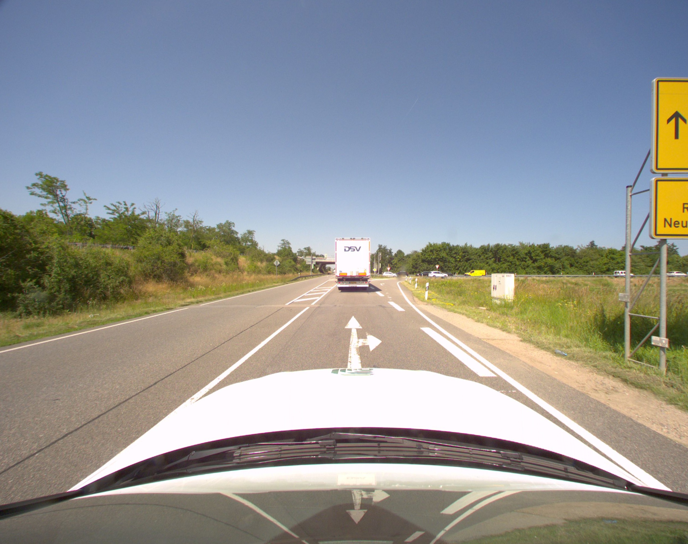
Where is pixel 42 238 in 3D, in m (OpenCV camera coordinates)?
(-13.94, -1.46, 11.72)

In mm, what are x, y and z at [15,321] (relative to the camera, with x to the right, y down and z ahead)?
(-10734, 1629, 8285)

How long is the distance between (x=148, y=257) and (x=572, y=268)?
97.5 m

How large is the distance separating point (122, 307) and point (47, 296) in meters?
2.92

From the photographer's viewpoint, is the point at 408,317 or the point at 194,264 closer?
the point at 408,317

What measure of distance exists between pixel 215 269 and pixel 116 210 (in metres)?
23.5

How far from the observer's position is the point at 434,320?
26.0ft

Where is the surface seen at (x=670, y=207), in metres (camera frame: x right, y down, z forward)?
(4.82, -0.93, 3.86)

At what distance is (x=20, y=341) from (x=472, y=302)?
14729 mm

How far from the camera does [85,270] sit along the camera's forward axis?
41.4ft

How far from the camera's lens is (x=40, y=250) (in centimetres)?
1094

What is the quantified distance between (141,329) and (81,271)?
29.0 ft

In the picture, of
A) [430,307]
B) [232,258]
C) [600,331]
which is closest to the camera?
[600,331]

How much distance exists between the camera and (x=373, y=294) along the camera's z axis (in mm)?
17028

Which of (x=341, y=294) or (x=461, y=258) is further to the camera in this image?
(x=461, y=258)

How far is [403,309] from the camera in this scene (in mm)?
10339

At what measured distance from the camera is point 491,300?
1185 cm

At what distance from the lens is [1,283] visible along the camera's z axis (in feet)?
31.1

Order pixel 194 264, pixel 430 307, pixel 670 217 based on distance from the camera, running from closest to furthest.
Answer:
pixel 670 217, pixel 430 307, pixel 194 264

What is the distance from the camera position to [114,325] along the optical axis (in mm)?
7602

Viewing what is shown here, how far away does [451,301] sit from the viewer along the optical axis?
13.3m

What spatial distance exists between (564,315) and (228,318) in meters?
10.2

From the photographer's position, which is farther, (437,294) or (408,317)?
(437,294)
